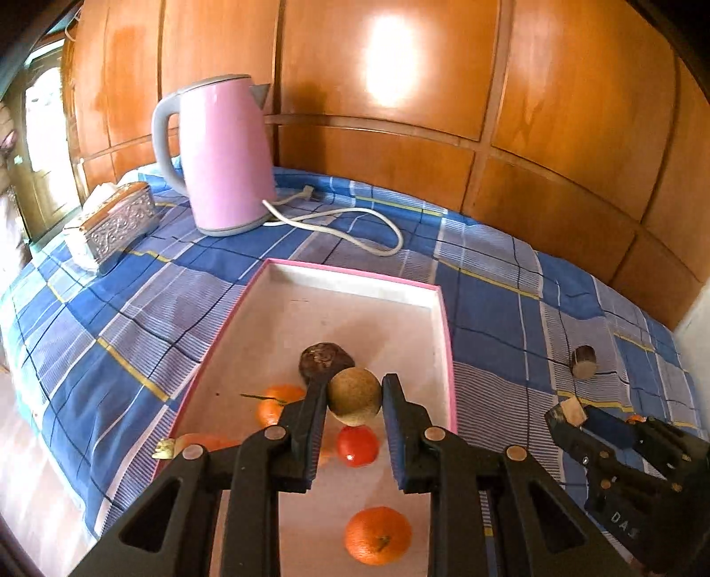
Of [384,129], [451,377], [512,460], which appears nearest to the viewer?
[512,460]

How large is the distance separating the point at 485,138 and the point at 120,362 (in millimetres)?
589

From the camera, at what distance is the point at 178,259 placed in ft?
1.081

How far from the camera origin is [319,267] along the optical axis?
0.924 ft

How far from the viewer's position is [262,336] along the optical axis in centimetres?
24.4

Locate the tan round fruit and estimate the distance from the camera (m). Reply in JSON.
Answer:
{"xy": [355, 396], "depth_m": 0.113}

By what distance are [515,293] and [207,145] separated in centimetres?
47.4

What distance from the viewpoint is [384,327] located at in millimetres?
264

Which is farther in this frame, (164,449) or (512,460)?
(164,449)

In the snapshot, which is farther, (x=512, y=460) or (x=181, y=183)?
(x=181, y=183)

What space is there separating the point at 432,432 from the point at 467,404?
161 millimetres

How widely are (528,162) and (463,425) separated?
42.9 cm

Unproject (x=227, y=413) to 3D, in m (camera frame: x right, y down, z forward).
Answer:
(-0.097, 0.082, 0.186)

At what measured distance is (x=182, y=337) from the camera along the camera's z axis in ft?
0.766

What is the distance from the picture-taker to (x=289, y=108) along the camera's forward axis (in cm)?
40.6

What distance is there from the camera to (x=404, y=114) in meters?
0.365

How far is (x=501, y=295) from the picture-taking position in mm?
330

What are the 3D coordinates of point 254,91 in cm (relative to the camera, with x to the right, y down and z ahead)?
(-13.2, -29.5, 26.5)

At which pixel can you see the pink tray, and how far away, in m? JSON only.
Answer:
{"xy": [437, 311], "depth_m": 0.259}
